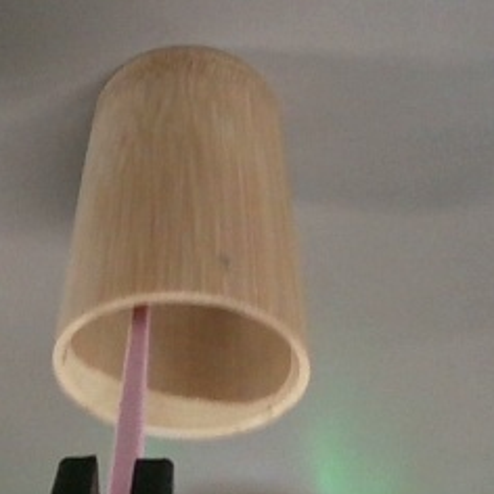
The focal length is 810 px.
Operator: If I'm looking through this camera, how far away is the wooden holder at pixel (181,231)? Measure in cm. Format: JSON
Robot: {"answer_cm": 25.2}
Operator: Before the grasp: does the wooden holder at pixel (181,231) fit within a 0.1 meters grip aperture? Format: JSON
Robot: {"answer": true}
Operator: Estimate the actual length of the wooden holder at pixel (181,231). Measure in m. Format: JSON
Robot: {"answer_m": 0.148}
